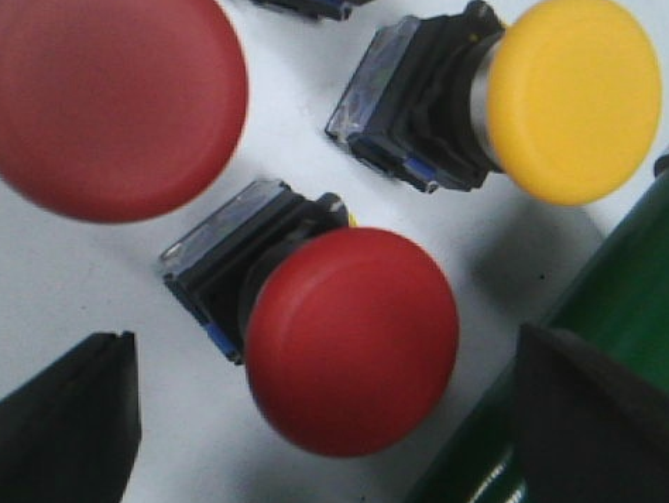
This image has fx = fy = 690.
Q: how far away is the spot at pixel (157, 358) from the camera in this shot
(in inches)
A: The spot at pixel (157, 358) sits about 7.0in away.
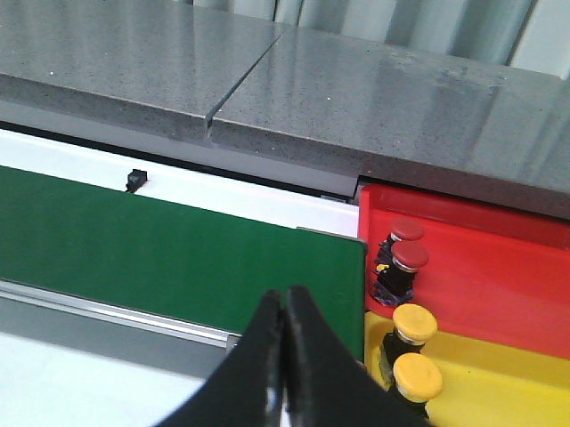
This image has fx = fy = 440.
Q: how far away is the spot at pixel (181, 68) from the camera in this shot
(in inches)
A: The spot at pixel (181, 68) sits about 29.3in away.
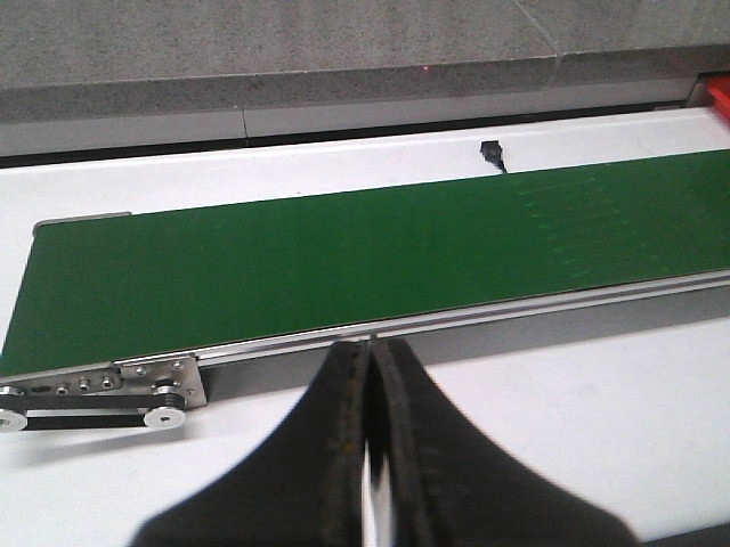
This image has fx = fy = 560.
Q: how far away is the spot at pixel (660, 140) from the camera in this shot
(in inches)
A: The spot at pixel (660, 140) sits about 27.8in away.
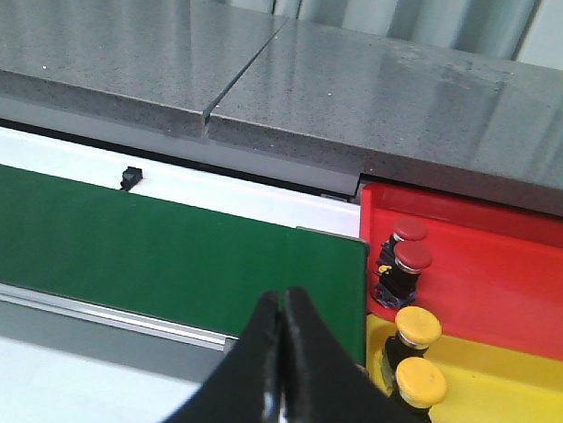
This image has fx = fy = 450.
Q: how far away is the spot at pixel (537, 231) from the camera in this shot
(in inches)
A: The spot at pixel (537, 231) sits about 24.2in away.
